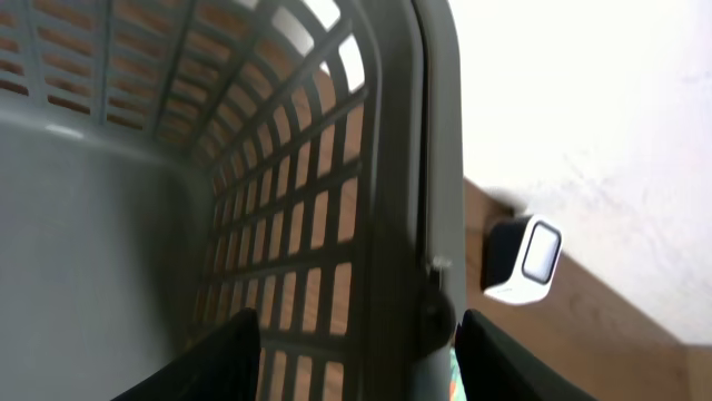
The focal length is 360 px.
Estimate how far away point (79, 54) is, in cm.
20.8
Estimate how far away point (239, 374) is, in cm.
8.1
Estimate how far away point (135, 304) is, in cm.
28.3
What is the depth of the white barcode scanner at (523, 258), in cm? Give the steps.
Real span ≈ 10.2 cm
Edge pixels: (485, 249), (555, 267)
Span in the image = √((555 − 485)² + (267 − 249)²) = 72 px
Distance = focal length × real span / span in the image = 360 × 10.2 / 72 = 51.0 cm
